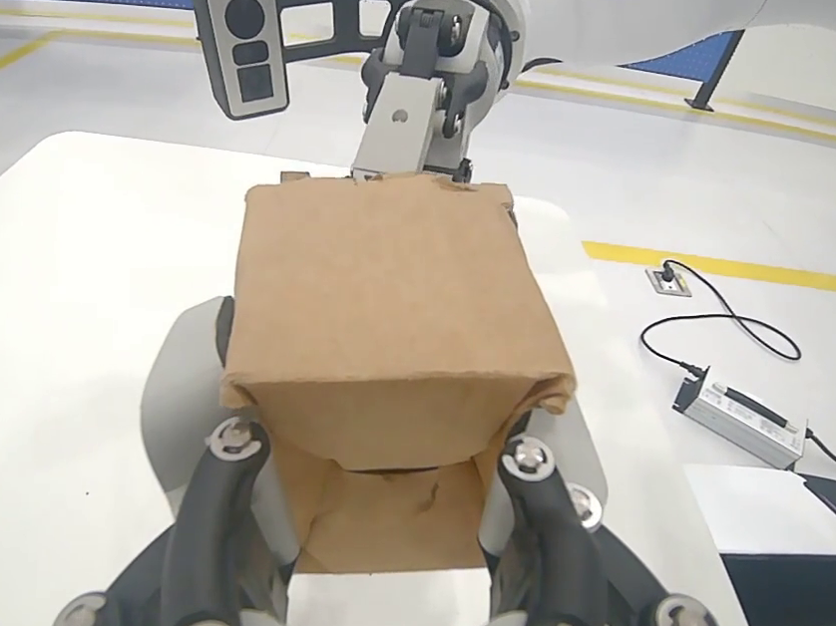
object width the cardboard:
6.8 cm
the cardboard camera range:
9.8 cm
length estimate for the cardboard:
10.5 cm
